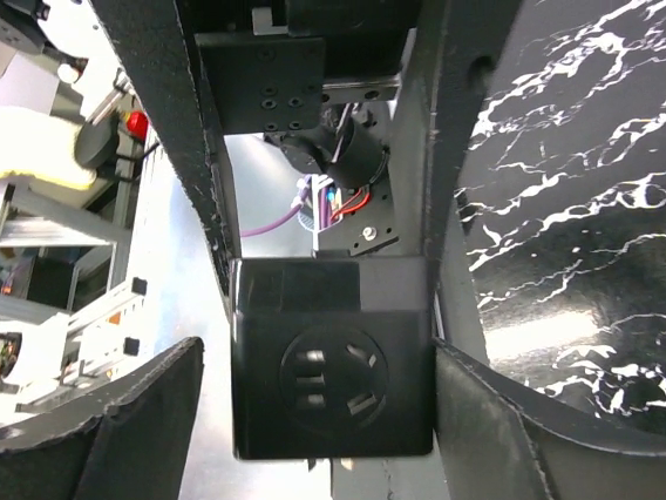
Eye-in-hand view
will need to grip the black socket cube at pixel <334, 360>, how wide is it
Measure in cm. 5.6 cm
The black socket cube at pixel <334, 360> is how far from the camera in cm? 12.8 cm
